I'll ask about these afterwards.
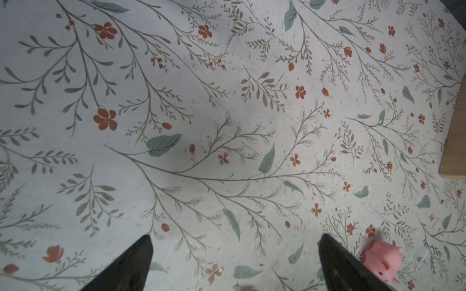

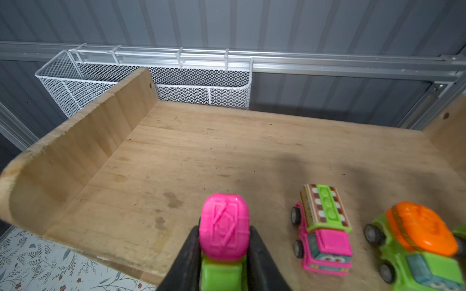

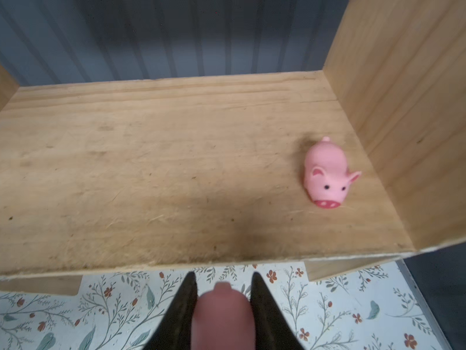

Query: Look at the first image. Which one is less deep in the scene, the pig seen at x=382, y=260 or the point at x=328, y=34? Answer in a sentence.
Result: Looking at the pig seen at x=382, y=260 and the point at x=328, y=34, the camera sits closer to the pig seen at x=382, y=260.
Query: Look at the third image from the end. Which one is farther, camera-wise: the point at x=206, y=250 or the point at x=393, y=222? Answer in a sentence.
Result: Depth comparison of the point at x=206, y=250 and the point at x=393, y=222: the farther is the point at x=393, y=222.
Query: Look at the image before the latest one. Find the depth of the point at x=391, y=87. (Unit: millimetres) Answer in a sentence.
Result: The point at x=391, y=87 sits 344 millimetres from the camera.
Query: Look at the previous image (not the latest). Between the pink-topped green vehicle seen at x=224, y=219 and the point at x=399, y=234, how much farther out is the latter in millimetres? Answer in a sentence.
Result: The depth gap between the pink-topped green vehicle seen at x=224, y=219 and the farther point at x=399, y=234 is 27 millimetres.
